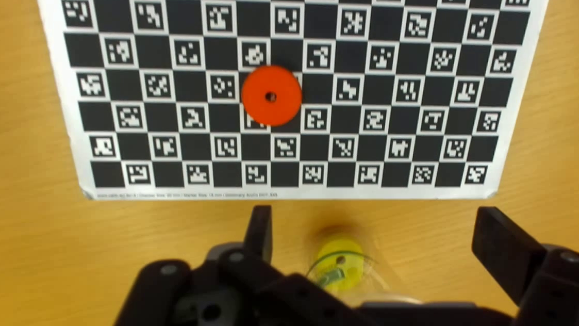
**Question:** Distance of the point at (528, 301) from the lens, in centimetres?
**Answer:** 8.6cm

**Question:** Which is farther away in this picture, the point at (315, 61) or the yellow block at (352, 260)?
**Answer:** The yellow block at (352, 260)

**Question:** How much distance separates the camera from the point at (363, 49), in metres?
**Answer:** 0.234m

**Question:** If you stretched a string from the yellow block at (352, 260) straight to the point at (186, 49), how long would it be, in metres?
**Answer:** 0.192m

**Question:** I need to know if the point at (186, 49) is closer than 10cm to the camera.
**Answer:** No

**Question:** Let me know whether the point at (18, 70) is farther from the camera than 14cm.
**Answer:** Yes

